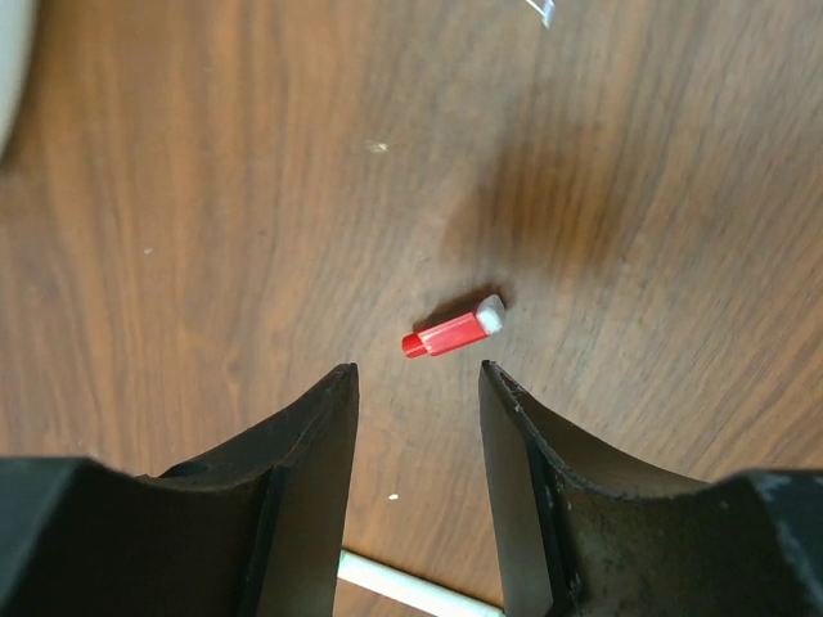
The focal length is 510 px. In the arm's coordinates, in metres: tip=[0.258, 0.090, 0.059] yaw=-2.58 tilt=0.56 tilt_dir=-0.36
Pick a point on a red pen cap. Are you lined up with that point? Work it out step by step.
Red pen cap: at (450, 332)
Going straight down, the gripper lands at: (451, 329)
Gap right in the picture ≈ 0.000 m
Gap up in the picture ≈ -0.001 m
Picture right, in the arm's axes = (cos(yaw), sin(yaw)) = (cos(-2.58), sin(-2.58)) = (-0.846, -0.533)
Picture up, in the arm's axes = (-sin(yaw), cos(yaw)) = (0.533, -0.846)
Move = gap right · picture right + gap up · picture up = 0.000 · (-0.846, -0.533) + (-0.001) · (0.533, -0.846) = (-0.001, 0.001) m
New position = tip + move = (0.258, 0.090) + (-0.001, 0.001) = (0.257, 0.091) m
Length of the move = √((-0.001)² + 0.001²) = 0.001 m
Lined up (within 0.02 m)? 0.001 < 0.02, so yes
